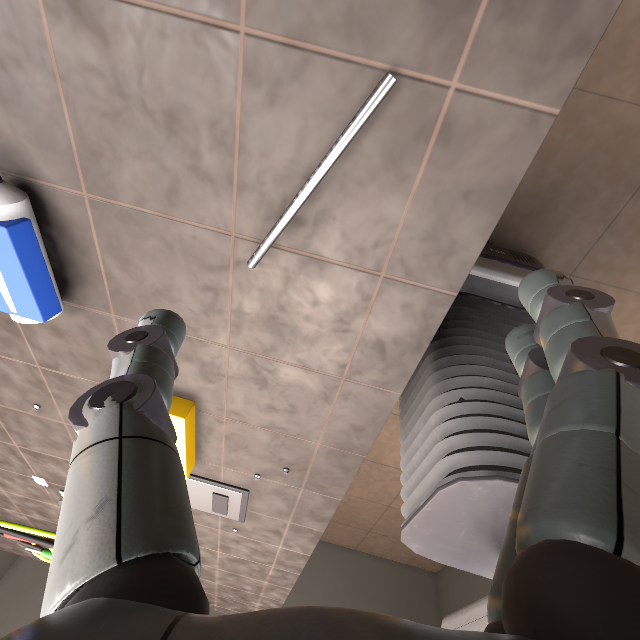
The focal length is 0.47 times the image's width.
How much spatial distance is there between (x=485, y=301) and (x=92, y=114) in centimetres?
88.1

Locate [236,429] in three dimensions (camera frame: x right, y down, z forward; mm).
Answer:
(-140, 184, 528)

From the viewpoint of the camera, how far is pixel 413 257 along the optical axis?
30.8cm

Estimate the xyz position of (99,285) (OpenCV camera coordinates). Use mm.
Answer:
(-277, -43, 395)

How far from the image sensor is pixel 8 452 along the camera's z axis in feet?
2.420

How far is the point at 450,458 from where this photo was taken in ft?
1.641

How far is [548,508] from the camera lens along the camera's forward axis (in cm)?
4.2

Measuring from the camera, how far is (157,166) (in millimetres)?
298

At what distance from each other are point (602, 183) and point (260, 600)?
1728 mm

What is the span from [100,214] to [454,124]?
35.4 centimetres

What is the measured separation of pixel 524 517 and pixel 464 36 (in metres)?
0.286

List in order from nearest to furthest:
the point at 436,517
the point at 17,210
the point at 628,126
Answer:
the point at 17,210, the point at 436,517, the point at 628,126

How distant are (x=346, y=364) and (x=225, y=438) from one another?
0.289 m

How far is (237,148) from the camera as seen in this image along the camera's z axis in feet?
0.910

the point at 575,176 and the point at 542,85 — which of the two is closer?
the point at 542,85

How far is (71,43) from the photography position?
9.96 inches

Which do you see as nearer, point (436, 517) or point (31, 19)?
point (31, 19)

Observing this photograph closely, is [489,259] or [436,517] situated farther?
[489,259]

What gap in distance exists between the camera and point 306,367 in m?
0.418

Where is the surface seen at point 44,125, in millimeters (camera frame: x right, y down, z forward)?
(-257, -182, 293)

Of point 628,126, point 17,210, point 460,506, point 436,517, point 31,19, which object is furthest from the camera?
point 628,126

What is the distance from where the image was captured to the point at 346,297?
1.135 ft
